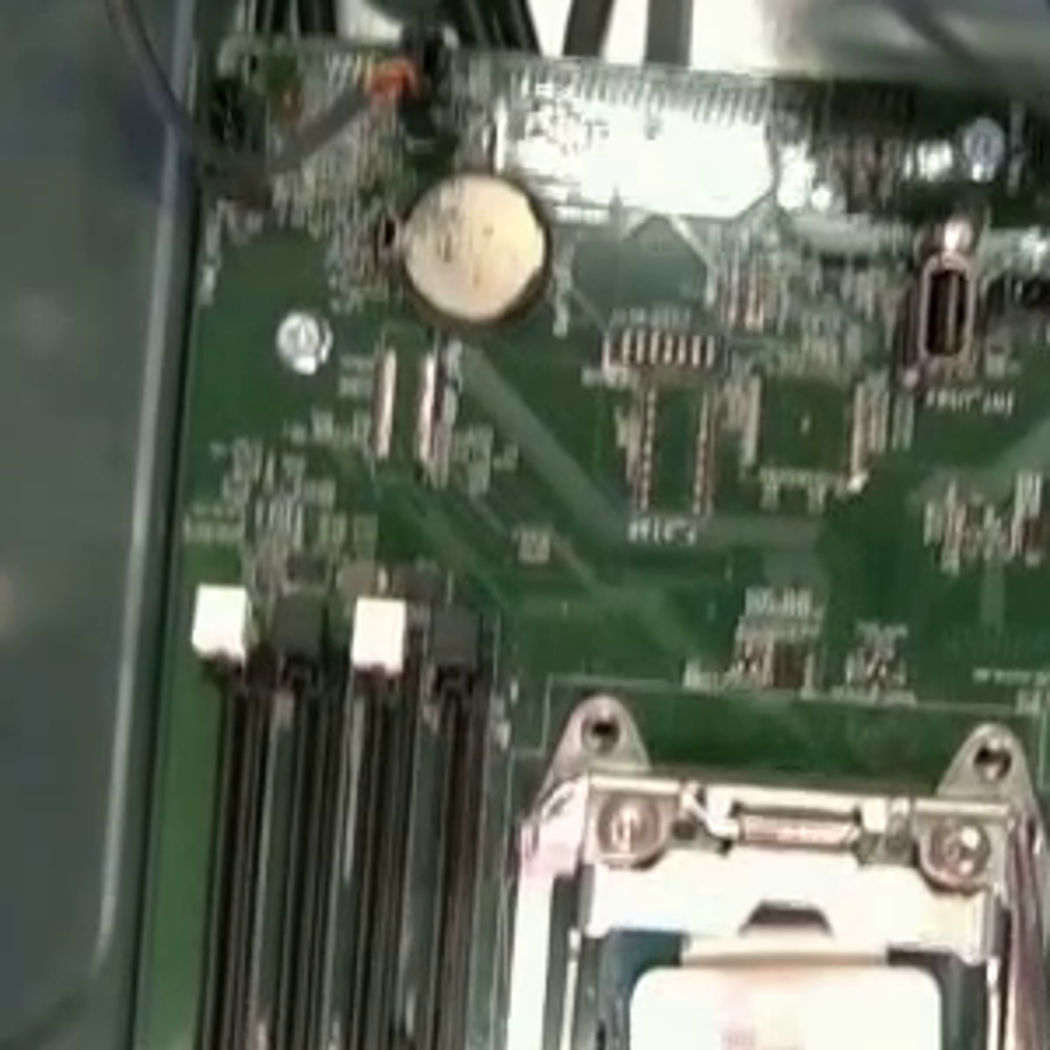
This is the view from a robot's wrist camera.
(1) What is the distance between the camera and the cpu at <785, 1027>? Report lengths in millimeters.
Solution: 188 millimeters
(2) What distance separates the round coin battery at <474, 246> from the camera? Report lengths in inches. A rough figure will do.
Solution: 8 inches
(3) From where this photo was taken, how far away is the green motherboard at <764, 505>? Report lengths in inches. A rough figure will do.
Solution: 8 inches
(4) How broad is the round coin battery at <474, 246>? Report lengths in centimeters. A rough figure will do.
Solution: 2 centimeters
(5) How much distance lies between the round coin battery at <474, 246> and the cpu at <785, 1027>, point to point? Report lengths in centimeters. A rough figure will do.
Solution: 11 centimeters
